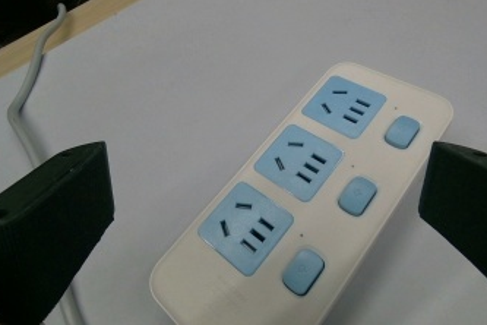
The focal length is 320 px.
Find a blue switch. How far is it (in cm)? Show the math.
Location: (402, 131)
Endpoints: (391, 126), (413, 137)
Span in the image = sqrt((413 - 391)^2 + (137 - 126)^2) = 25 px
Actual span ≈ 1.1 cm
Depth = focal length * actual span / span in the image = 320 * 1.1 / 25 = 14.1 cm
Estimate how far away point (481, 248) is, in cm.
7.7
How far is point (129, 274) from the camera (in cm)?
17.7
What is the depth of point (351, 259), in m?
0.13
